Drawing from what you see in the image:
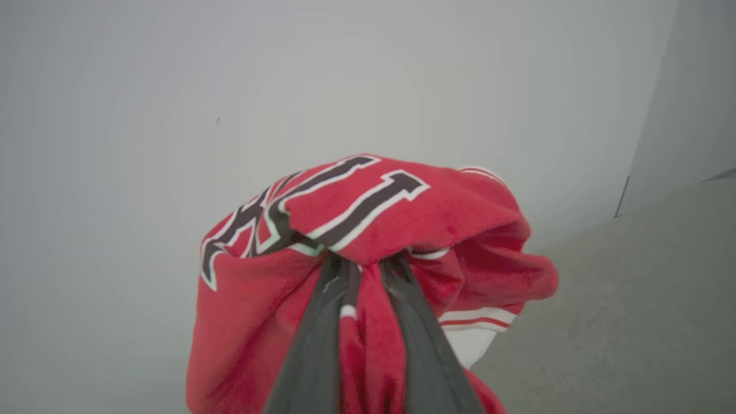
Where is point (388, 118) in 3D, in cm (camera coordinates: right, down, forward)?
(3.2, -11.9, 42.0)

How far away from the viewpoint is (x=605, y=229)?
655 mm

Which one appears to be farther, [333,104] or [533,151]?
[533,151]

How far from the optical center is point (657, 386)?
29.3 centimetres

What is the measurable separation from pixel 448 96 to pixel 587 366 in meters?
0.395

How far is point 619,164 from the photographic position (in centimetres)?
57.5

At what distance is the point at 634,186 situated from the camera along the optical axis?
620 millimetres

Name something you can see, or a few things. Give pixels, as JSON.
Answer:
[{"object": "garment", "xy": [368, 207]}, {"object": "wall", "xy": [172, 87]}]

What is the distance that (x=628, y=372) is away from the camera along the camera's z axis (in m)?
0.313

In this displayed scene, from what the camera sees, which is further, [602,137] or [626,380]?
[602,137]

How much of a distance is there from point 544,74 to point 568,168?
0.210 m

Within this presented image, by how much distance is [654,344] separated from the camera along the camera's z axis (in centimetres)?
32.8

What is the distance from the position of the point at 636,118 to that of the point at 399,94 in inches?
19.18

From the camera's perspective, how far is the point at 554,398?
1.027 ft

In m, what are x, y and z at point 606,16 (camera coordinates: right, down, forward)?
(0.366, -0.280, 0.414)

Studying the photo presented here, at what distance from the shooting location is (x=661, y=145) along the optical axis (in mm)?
576

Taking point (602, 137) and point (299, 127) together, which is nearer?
point (299, 127)

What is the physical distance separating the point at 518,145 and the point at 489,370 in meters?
0.361
